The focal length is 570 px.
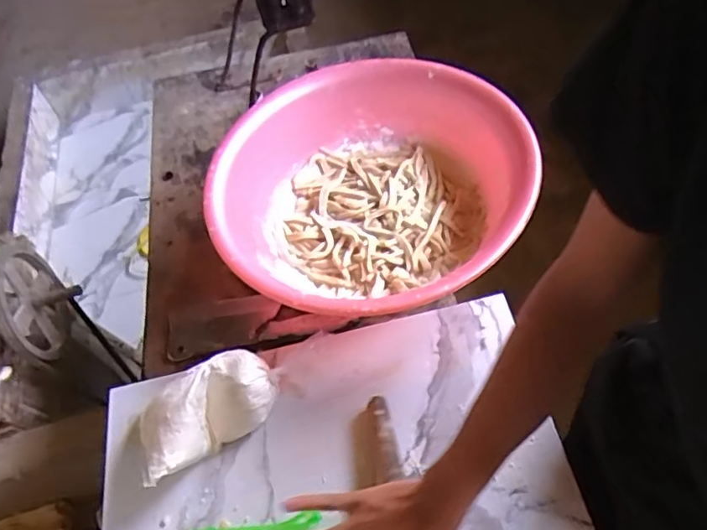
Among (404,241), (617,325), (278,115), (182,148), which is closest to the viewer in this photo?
(617,325)

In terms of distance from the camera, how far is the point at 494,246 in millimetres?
624

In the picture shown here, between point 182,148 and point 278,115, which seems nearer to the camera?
point 278,115

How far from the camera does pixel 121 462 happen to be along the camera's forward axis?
2.186ft

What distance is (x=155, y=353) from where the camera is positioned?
743mm

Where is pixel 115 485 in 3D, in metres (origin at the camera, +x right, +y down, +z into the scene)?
(-0.265, 0.247, 0.655)

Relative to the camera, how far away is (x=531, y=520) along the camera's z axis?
1.829 feet

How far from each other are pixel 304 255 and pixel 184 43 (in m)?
1.752

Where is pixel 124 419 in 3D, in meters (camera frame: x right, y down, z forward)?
(-0.268, 0.182, 0.689)

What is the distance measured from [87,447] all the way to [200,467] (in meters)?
0.397

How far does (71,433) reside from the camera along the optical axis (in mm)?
944

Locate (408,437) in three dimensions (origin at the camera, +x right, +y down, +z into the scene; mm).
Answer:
(60, 190, 623)

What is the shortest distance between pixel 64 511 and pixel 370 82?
0.871m

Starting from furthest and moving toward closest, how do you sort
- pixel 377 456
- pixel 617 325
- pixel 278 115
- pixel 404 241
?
pixel 278 115 → pixel 404 241 → pixel 377 456 → pixel 617 325

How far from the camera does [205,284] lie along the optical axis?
2.604 feet

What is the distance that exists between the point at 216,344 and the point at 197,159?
35.8cm

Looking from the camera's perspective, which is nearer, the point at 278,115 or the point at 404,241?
the point at 404,241

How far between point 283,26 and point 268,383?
463mm

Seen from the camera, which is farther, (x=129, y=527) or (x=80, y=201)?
(x=80, y=201)

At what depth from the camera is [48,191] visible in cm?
204.5

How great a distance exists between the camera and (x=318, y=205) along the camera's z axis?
828 mm

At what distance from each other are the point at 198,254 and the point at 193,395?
26.6 centimetres

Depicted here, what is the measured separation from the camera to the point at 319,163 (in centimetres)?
87.8
